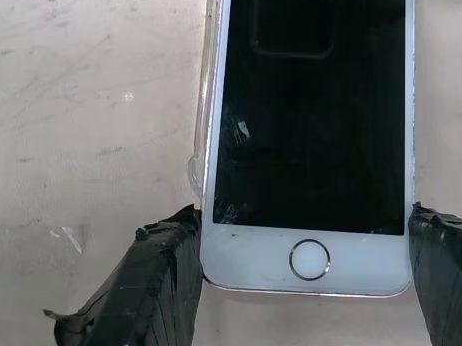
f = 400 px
If someone accidentally deleted half the image and the round home button located at (309, 258) survived, which half went, left or right? Format: JSON
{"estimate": "left"}

Looking from the bottom of the picture upward, is the round home button located at (309, 258) seen earlier than the white smartphone? Format: JSON
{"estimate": "yes"}

For someone behind the camera facing the same way, is the white smartphone on their right-hand side? Format: JSON
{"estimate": "yes"}

